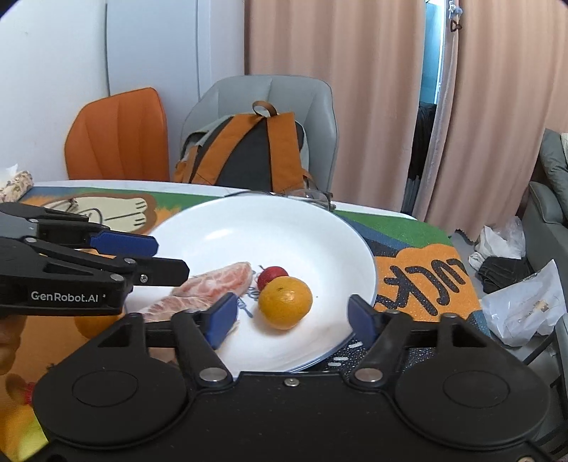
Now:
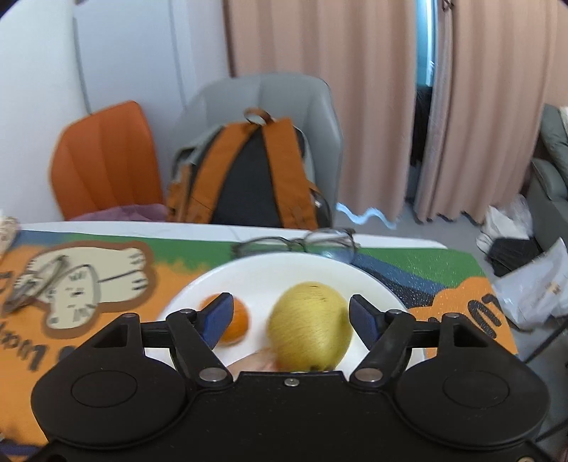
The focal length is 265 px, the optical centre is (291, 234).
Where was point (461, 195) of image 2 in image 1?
[457, 211]
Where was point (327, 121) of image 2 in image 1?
[326, 118]
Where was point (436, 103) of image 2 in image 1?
[438, 120]
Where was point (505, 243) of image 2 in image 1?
[497, 262]
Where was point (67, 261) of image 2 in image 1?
[77, 206]
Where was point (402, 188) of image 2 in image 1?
[398, 200]
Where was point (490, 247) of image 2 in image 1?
[481, 264]
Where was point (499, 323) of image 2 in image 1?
[463, 282]
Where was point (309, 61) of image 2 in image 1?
[320, 70]
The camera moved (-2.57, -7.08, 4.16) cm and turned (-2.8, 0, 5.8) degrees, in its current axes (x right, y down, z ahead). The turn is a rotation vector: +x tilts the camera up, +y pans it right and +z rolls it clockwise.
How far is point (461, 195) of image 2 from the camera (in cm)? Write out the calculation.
Match in image 1: (457, 211)
Lens distortion: too large to triangulate
Depth ≈ 137.6 cm
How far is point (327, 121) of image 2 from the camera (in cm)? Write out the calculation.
Match in image 1: (326, 118)
Lens distortion: too large to triangulate
Depth ≈ 55.5 cm
